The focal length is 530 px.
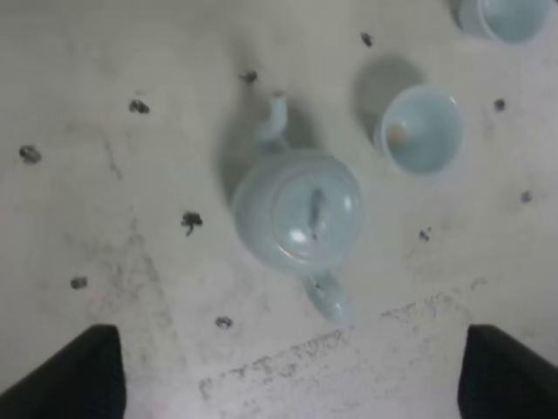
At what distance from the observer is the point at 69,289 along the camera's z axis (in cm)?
30.7

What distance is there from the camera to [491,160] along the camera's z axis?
0.388 m

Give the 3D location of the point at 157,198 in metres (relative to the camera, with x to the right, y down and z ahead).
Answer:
(-0.072, -0.005, 0.317)

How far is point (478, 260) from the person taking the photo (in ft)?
1.283

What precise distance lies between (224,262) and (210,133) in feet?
0.263

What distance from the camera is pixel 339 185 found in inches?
10.59

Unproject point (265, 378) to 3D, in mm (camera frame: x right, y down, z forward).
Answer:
(-8, 112, 348)

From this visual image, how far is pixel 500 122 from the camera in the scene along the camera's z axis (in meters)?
0.388

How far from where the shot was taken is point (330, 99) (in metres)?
0.344

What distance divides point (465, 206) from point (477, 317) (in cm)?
8.3

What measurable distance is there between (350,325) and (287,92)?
162 mm

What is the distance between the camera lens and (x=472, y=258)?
38.9 cm

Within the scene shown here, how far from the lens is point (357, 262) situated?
0.362 metres

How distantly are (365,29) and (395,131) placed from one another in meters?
0.069

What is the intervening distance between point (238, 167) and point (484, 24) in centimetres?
17.4

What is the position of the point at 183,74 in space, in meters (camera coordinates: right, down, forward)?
(-0.056, -0.079, 0.315)

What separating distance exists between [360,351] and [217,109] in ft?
0.621

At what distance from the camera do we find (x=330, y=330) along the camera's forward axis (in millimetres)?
359
